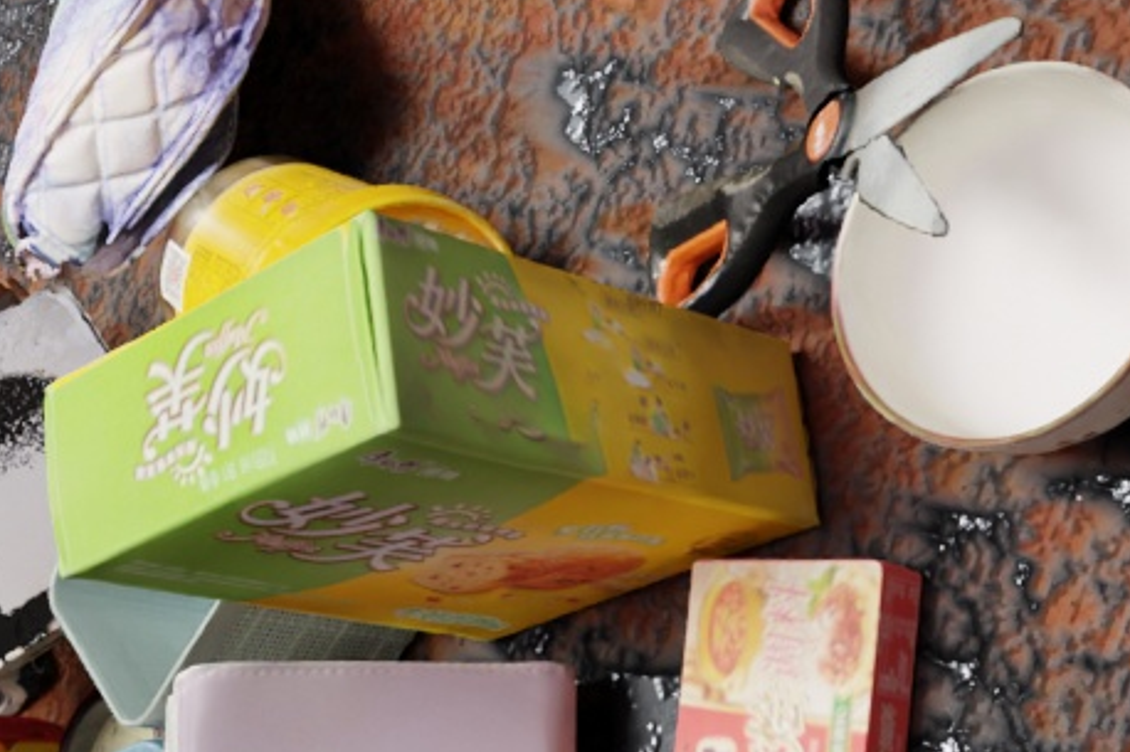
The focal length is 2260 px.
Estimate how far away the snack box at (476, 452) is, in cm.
74.5
